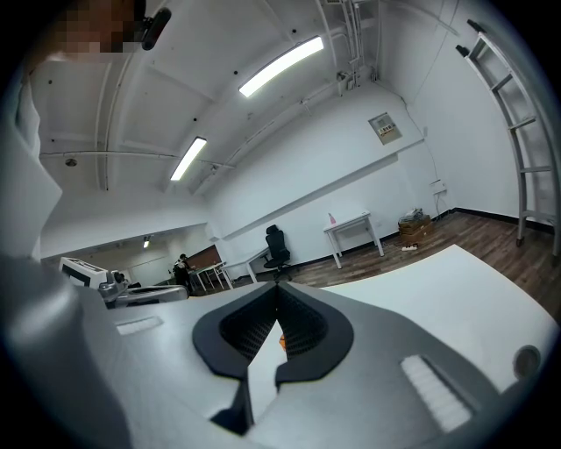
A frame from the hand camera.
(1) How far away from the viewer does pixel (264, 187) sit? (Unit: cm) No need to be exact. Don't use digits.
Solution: Two hundred sixty-eight centimetres.
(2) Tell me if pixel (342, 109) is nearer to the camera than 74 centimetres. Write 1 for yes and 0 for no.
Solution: 0
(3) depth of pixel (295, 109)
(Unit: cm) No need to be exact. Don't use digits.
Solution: One hundred ninety-one centimetres.
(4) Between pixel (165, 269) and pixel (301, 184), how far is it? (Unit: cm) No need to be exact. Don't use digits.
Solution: Six hundred sixty-eight centimetres.
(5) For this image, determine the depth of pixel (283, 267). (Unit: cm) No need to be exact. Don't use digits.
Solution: Two hundred ninety centimetres.
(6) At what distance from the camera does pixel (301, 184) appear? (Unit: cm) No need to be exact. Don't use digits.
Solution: Two hundred thirty-four centimetres.
